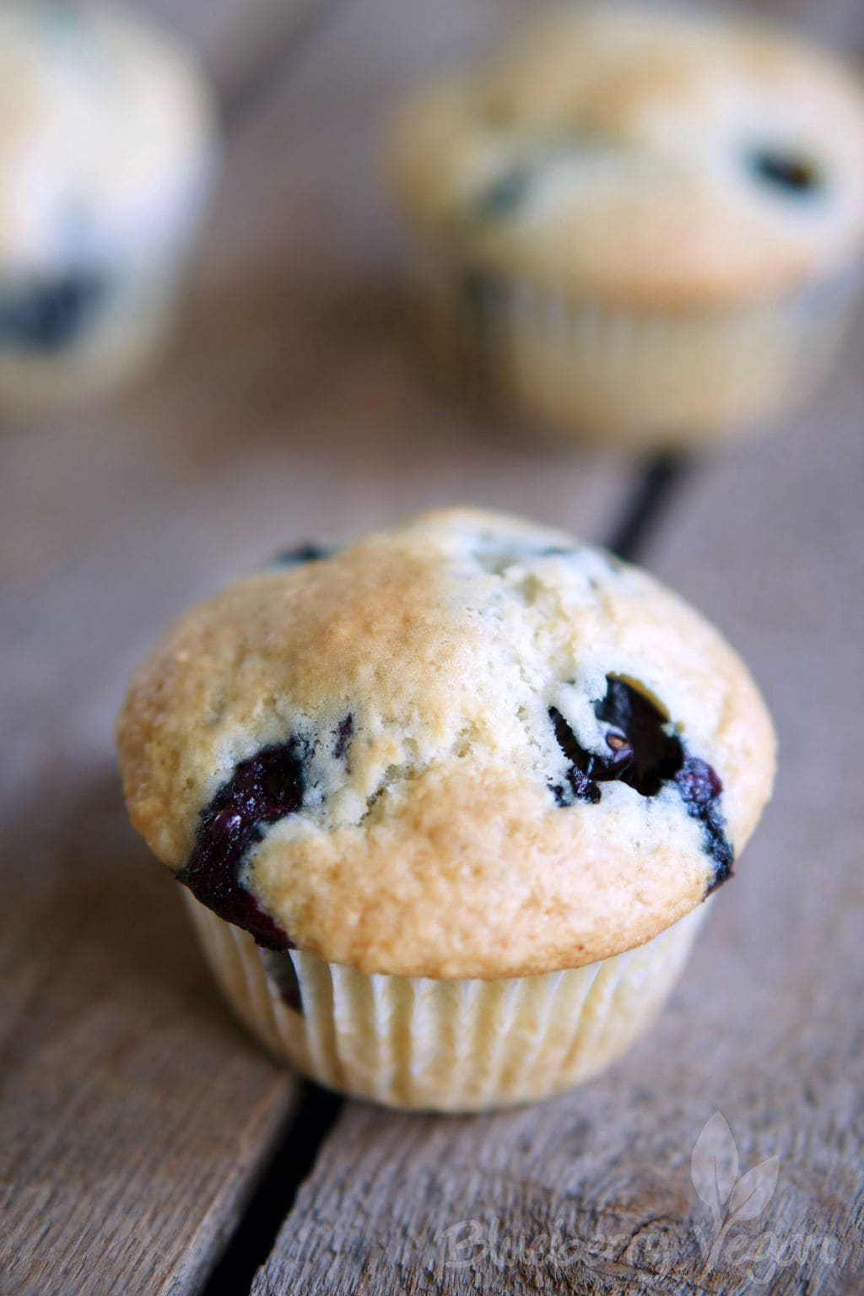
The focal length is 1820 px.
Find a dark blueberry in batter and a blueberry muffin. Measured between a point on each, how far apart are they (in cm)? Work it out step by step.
Dark blueberry in batter: pixel (240, 832), depth ≈ 19.6 cm
Blueberry muffin: pixel (445, 801), depth ≈ 19.4 cm
Offset in the image plane ≈ 2.2 cm
Depth offset = 19.6 − 19.4 = 0.2 cm
Distance = √(offset in the image plane² + depth offset²) = √(2.2² + 0.2²) = 2.2 cm
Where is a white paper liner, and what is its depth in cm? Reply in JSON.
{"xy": [445, 1019], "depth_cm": 20.2}
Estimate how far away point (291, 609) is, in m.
0.209
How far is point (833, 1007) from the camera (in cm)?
22.4
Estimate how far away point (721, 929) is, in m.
0.234
